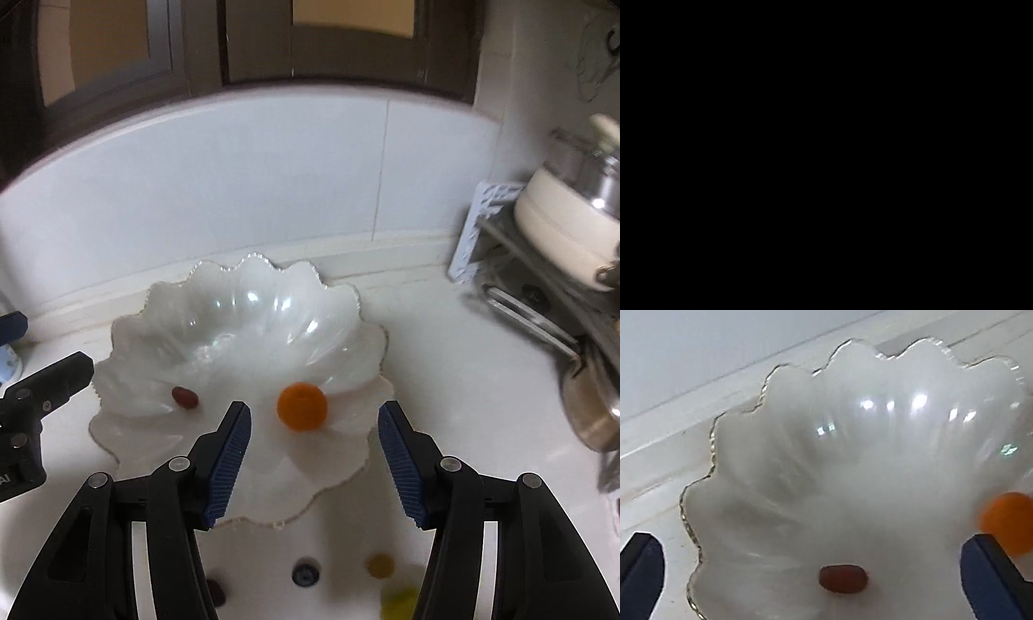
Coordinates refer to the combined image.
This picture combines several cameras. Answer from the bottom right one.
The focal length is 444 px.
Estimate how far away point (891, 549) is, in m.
0.293
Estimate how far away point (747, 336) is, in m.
0.328
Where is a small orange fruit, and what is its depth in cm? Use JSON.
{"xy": [1015, 521], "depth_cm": 26.3}
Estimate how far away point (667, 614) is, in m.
0.273
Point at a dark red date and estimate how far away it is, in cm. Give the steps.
Position in the image: (842, 579)
Edges: (818, 579), (868, 579)
Span in pixels = 868 - 818 = 50 px
Real span: about 3.1 cm
Distance from the camera = focal length * real span / span in pixels = 444 * 3.1 / 50 = 27.5 cm
